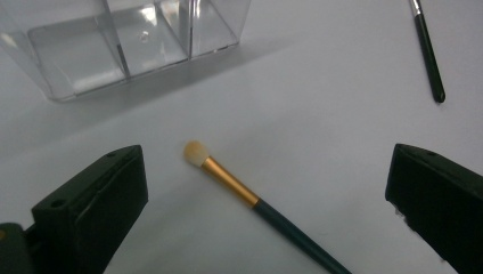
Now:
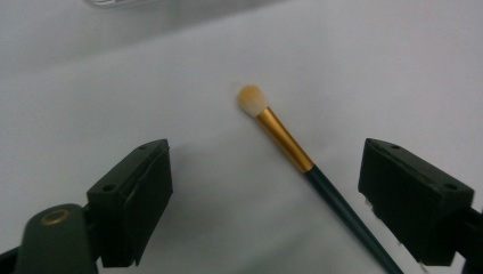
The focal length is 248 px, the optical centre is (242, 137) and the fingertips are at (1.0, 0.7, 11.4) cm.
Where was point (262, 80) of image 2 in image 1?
[203, 138]
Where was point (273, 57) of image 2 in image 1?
[210, 117]
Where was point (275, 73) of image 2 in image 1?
[213, 129]
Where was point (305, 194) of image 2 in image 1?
[258, 228]
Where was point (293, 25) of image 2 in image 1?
[224, 91]
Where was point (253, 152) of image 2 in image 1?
[200, 197]
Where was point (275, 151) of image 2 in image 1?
[223, 194]
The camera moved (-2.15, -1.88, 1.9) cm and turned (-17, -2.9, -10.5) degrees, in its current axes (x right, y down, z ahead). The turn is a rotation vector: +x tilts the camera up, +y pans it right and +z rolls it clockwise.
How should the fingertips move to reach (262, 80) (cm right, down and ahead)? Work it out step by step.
Same point in image 1: (203, 138)
Lens distortion: small
Without the rotation = (203, 138) rotated by (17, 2.9, 10.5) degrees = (222, 56)
Shift in x = 222 − 262 = -40 px
Pixels from centre = 222 − 242 = -20 px
Depth = (focal length × move right − pixels from centre × move ahead) ÷ shift = (248 × (-2.15) − (-20) × 1.9) ÷ (-40) = (-533.2 − (-38)) ÷ (-40) = -495.2 ÷ (-40) = 12.4 cm
Right of the camera = (x − centre x) × depth ÷ focal length = (262 − 242) × 12.4 ÷ 248 = 1.0 cm
Down from the camera = (y − centre y) × depth ÷ focal length = (80 − 137) × 12.4 ÷ 248 = -2.9 cm
From the fingertips = (right, down, depth) − fingertips = (1.0, -2.9, 12.4) − (1.0, 0.7, 11.4) = (0.0, -3.6, 1.0) cm
If I closed now, would that point be between the fingertips? no
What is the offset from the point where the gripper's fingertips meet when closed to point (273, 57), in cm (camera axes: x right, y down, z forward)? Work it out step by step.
Same point in image 1: (210, 117)
Lens distortion: small
Without the rotation = (210, 117) rotated by (17, 2.9, 10.5) degrees = (232, 35)
Shift in x = 232 − 273 = -41 px
Pixels from centre = 232 − 242 = -10 px
Depth = (focal length × move right − pixels from centre × move ahead) ÷ shift = (248 × (-2.15) − (-10) × 1.9) ÷ (-41) = (-533.2 − (-19)) ÷ (-41) = -514.2 ÷ (-41) = 12.5 cm
Right of the camera = (x − centre x) × depth ÷ focal length = (273 − 242) × 12.5 ÷ 248 = 1.6 cm
Down from the camera = (y − centre y) × depth ÷ focal length = (57 − 137) × 12.5 ÷ 248 = -4.0 cm
From the fingertips = (right, down, depth) − fingertips = (1.6, -4.0, 12.5) − (1.0, 0.7, 11.4) = (0.6, -4.7, 1.1) cm
If I closed now, would that point be between the fingertips? no
